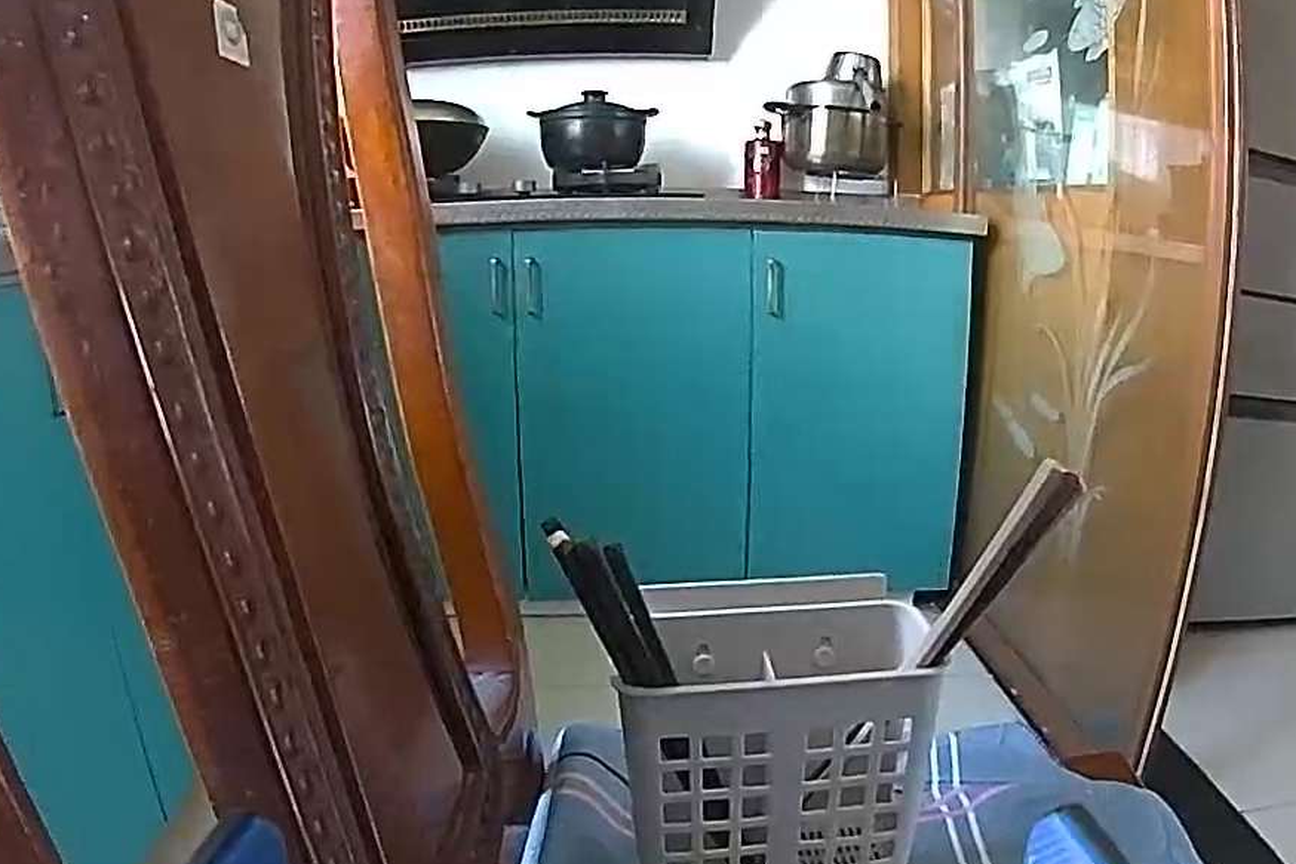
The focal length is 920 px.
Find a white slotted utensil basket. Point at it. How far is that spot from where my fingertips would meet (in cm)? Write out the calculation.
Where the fingertips would meet: at (649, 799), depth ≈ 13.1 cm
White slotted utensil basket: at (777, 766), depth ≈ 37.8 cm
Forward = object depth - fingertip depth = 37.8 - 13.1 = 24.7 cm
Right of the fingertips ≈ 5.4 cm
Down from the fingertips ≈ 5.2 cm
Straight-line distance = √(forward² + right² + down²) = √(24.7² + 5.4² + 5.2²) = 25.8 cm
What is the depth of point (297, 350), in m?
0.285
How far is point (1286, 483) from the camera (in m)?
1.526
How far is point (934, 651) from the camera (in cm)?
36.6
